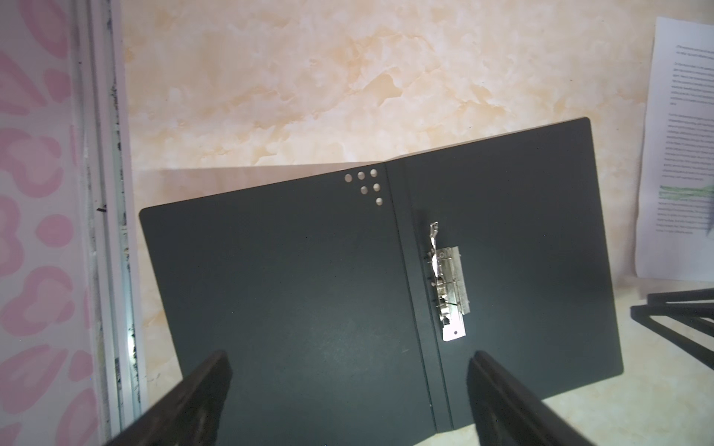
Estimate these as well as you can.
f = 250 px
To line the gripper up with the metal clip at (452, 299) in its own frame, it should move 12.2 centimetres to the right and 11.4 centimetres down.
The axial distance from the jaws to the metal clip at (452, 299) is 15.6 centimetres.
